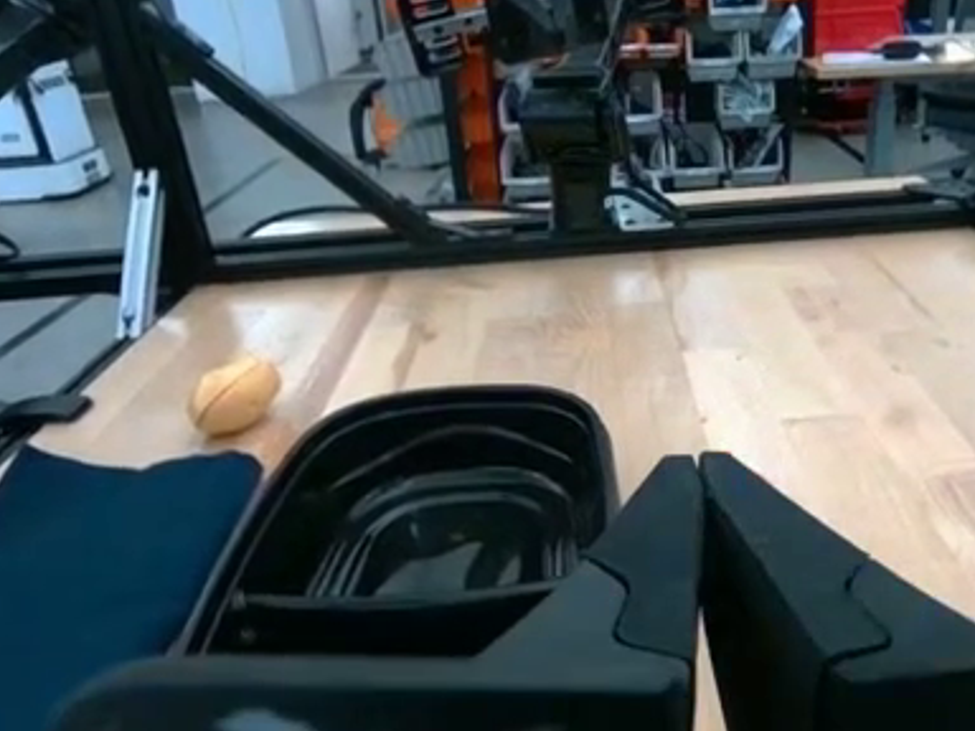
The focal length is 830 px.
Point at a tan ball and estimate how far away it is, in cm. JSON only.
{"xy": [234, 394], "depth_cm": 48.4}
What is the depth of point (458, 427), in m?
0.428
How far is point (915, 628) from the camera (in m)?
0.061
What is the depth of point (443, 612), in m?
0.307
